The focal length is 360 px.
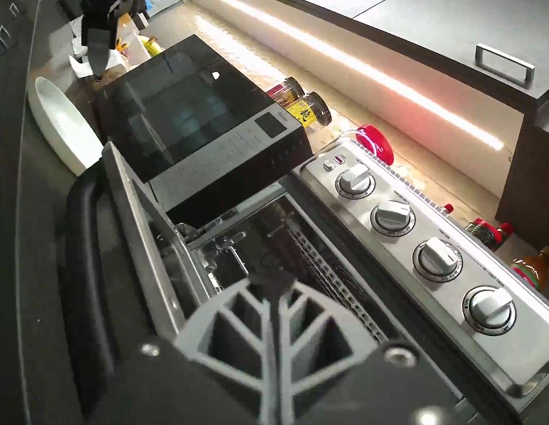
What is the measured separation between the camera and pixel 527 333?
12.10 inches

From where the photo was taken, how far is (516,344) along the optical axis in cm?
30.6

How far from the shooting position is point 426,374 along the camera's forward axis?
72mm

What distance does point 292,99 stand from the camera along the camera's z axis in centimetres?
92.1

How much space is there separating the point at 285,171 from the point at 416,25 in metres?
0.445

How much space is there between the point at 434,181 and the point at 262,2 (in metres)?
0.853

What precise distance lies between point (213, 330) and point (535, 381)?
0.337 m

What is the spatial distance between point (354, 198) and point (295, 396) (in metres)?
0.387

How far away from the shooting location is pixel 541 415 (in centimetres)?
53.5

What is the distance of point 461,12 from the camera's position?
667 mm

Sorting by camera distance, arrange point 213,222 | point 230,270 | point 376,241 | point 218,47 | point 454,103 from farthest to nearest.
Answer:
point 218,47, point 454,103, point 213,222, point 230,270, point 376,241

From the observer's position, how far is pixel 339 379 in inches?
2.96

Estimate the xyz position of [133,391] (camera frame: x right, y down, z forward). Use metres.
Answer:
(-0.027, 0.035, 0.067)

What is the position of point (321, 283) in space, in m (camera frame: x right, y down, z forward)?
(0.056, 0.086, 0.429)

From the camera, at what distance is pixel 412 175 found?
2.878 feet

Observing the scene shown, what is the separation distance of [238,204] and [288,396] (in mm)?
482

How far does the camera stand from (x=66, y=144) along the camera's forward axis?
1.322ft

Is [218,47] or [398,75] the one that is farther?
[218,47]

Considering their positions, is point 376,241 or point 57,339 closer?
point 57,339

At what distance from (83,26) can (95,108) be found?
1.478ft

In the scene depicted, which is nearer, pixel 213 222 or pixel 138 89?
pixel 213 222

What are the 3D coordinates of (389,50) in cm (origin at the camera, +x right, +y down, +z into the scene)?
(25.4, -35.6, 74.2)

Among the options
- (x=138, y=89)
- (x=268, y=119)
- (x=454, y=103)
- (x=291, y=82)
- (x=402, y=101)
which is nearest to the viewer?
(x=268, y=119)
